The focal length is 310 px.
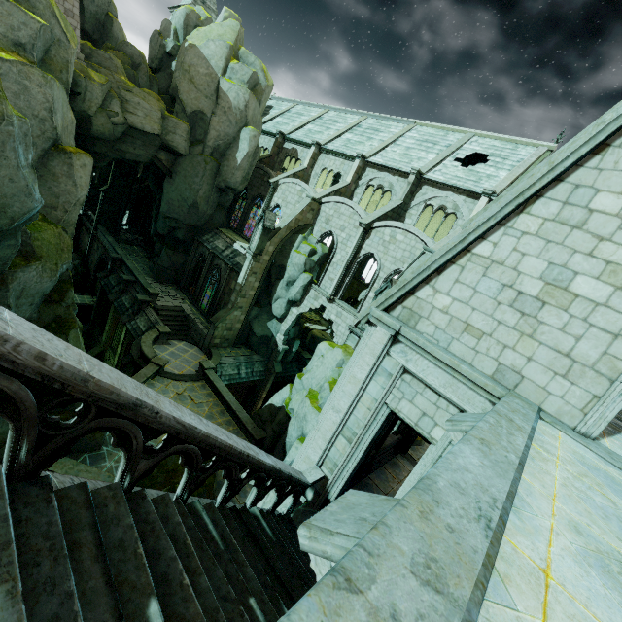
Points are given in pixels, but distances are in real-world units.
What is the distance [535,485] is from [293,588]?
3975 millimetres

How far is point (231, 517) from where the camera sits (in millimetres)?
4867

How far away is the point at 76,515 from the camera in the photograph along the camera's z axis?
264 cm

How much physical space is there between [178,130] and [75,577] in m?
30.5

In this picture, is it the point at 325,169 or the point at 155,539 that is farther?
the point at 325,169

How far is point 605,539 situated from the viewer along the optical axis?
104 inches

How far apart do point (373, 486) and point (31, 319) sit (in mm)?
15437

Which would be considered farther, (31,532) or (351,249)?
(351,249)

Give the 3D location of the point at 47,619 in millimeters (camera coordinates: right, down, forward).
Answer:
(-1606, 1878, 1893)

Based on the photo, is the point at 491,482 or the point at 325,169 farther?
the point at 325,169

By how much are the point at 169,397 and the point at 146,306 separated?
1082 centimetres

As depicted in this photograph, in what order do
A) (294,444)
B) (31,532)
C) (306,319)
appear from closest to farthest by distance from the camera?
(31,532) < (294,444) < (306,319)

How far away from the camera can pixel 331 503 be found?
7.57 ft

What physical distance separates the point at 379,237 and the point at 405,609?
23292 mm

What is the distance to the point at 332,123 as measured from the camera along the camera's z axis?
113 feet

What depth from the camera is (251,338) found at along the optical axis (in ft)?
94.2

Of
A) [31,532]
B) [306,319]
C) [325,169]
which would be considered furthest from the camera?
[306,319]

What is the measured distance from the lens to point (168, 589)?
281 centimetres

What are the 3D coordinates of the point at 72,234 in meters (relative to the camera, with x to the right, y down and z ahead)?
(-12.47, -3.99, 16.25)

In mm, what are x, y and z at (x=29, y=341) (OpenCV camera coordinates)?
(-1793, 195, 1982)

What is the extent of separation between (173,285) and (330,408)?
97.9ft

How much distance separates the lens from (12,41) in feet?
39.3

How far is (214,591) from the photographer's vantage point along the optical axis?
10.9ft
